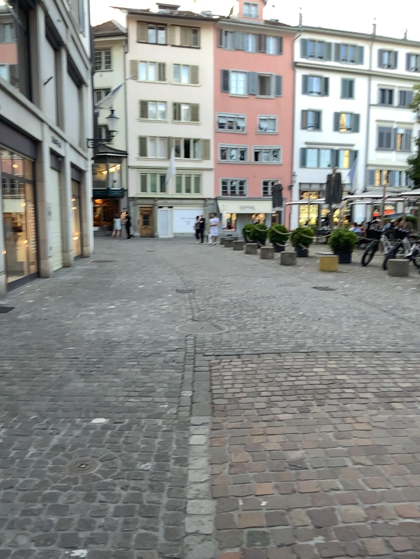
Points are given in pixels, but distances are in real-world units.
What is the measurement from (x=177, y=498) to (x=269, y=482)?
18.6 inches

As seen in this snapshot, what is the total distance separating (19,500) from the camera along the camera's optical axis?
2213 millimetres

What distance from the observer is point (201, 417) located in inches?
126

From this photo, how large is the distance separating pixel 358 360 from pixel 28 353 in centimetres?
319

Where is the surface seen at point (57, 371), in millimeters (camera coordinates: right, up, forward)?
(-1341, -864, 4090)

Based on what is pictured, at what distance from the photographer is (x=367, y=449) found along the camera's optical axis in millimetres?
2635

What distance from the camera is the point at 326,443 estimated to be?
2732 mm

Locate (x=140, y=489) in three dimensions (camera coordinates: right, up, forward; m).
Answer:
(-0.35, -1.08, 2.32)

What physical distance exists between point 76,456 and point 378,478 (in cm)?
163

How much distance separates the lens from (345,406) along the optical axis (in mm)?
3264

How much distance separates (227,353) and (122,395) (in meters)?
1.45

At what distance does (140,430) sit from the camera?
2.98 metres

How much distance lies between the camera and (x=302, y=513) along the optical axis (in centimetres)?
210

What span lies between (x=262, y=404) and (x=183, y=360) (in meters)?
1.33

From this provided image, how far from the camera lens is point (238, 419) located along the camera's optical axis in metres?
3.14

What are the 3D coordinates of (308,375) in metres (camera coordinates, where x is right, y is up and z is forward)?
(0.85, -0.88, 3.97)

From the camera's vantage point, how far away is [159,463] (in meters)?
2.58
